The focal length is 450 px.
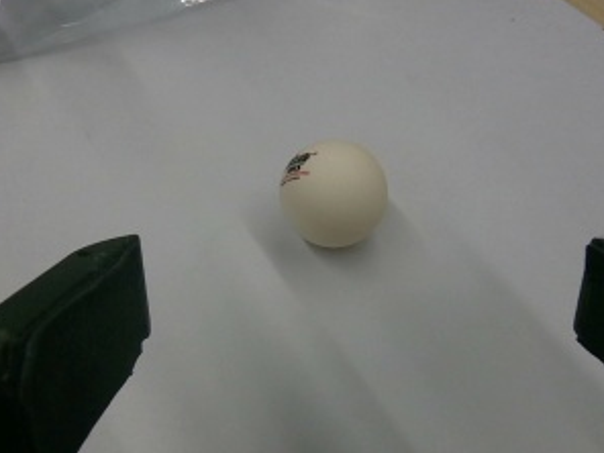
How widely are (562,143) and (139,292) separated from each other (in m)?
0.207

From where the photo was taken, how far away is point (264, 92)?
0.218m

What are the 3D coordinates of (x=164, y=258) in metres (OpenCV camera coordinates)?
(-0.051, 0.012, 0.169)

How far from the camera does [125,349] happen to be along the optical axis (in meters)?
0.081

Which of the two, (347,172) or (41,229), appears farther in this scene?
(41,229)

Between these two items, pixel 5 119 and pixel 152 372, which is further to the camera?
pixel 5 119

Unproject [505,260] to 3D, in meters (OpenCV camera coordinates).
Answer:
(0.082, 0.014, 0.174)

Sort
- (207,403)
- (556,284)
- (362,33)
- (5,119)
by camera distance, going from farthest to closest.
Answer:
(362,33) > (5,119) > (556,284) > (207,403)

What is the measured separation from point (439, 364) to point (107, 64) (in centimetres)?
20.6

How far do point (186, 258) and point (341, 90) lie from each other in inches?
4.51

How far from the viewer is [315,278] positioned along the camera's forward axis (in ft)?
0.547

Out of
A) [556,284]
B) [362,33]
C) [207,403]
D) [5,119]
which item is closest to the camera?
[207,403]

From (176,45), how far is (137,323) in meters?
0.189

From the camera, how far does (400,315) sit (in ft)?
0.527

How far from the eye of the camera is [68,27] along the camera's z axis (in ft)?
0.774

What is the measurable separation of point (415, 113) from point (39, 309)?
0.191 meters

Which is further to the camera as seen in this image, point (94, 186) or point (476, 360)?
point (94, 186)

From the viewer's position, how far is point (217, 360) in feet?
0.491

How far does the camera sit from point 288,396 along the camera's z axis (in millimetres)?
144

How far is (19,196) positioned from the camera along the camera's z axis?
7.10 inches

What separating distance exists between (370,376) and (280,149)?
0.341 feet

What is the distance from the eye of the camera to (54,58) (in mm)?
224

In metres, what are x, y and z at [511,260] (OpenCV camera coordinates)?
(0.084, 0.014, 0.174)
